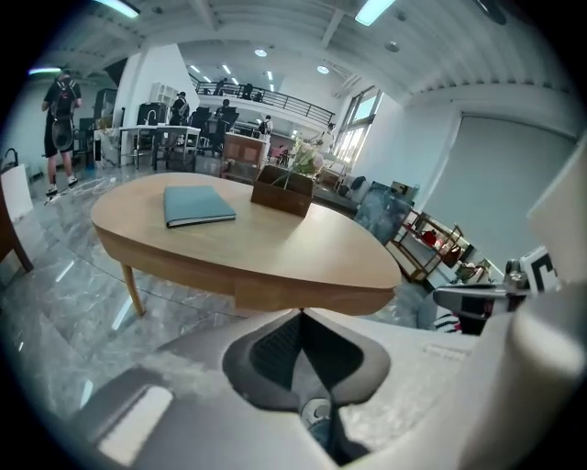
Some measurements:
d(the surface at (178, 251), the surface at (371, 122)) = 4.59 meters
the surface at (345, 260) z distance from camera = 0.32 meters
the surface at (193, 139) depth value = 1.76 meters
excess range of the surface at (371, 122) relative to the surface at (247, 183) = 0.65 meters
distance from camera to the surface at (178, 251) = 0.18 meters
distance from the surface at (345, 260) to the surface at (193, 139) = 2.97 meters
